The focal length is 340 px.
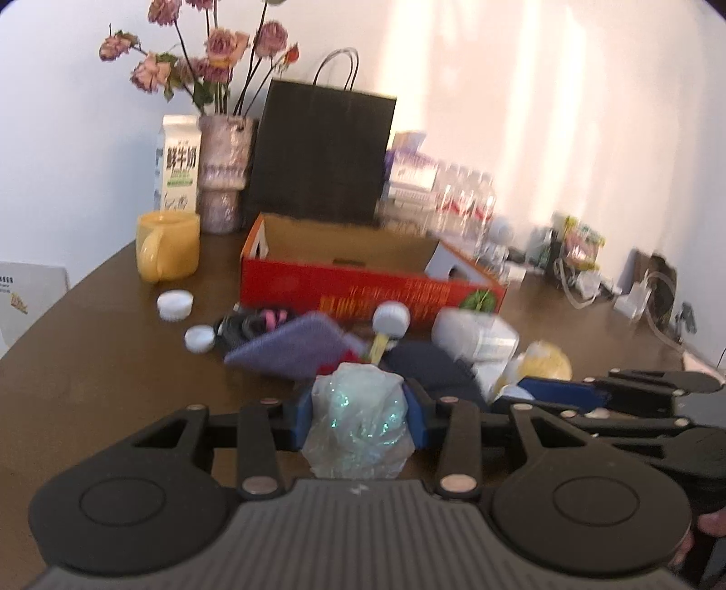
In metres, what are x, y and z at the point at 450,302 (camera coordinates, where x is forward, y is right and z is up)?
(0.406, 0.110, 0.001)

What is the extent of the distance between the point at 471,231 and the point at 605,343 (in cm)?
43.4

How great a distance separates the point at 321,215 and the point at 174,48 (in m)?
0.555

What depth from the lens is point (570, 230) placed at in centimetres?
87.2

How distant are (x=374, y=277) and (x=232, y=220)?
1.378ft

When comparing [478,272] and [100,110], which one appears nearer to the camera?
[478,272]

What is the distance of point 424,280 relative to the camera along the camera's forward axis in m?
0.386

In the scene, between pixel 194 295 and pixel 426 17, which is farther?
pixel 426 17

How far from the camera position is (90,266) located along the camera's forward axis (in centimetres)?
70.6

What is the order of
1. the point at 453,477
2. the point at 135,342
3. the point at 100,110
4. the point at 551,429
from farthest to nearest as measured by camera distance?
1. the point at 100,110
2. the point at 135,342
3. the point at 551,429
4. the point at 453,477

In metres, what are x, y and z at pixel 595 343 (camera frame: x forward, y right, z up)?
(0.498, 0.420, -0.073)

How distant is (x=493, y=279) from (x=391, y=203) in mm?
305

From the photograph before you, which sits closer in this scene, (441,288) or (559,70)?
(441,288)

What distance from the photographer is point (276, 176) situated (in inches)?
24.41

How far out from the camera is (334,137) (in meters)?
0.604

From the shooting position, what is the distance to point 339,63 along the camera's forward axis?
2.052ft

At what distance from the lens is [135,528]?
3.8cm

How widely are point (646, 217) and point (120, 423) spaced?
5.153 ft

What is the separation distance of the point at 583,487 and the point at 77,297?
1.590ft

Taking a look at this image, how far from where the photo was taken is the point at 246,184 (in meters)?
0.624

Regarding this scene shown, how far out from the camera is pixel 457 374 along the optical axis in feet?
0.923

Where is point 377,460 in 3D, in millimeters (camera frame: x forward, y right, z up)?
(126, 7, -64)

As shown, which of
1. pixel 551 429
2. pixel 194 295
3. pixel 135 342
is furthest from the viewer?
pixel 194 295
